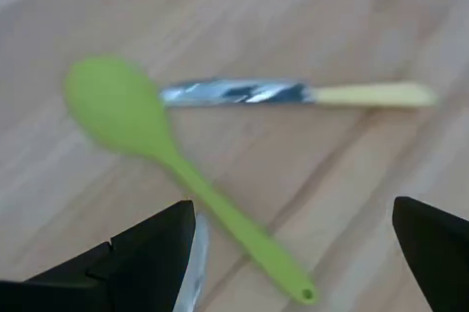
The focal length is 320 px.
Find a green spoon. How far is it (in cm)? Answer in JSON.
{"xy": [115, 106], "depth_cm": 17.4}
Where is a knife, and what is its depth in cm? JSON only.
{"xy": [214, 91], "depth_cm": 19.9}
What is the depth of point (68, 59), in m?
0.168
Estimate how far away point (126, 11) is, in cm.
18.2
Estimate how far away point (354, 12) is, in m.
0.250
